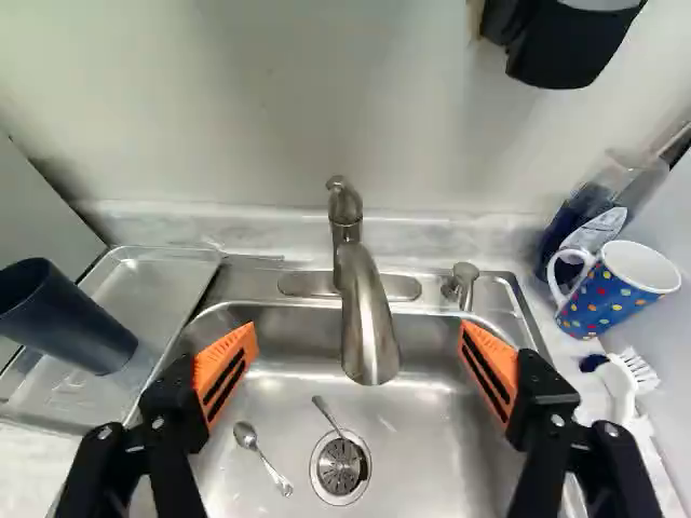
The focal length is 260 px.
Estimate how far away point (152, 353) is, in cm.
39.1
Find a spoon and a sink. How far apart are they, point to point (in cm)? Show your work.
Spoon: at (265, 459), depth ≈ 48.1 cm
Sink: at (432, 442), depth ≈ 49.3 cm
Difference in the image plane ≈ 31.8 cm
Depth difference = 49.3 − 48.1 = 1.2 cm
Distance = √(difference in the image plane² + depth difference²) = √(31.8² + 1.2²) = 31.8 cm
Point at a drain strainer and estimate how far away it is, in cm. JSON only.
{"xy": [340, 467], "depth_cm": 47.9}
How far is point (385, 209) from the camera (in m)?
0.47
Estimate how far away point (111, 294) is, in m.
0.48
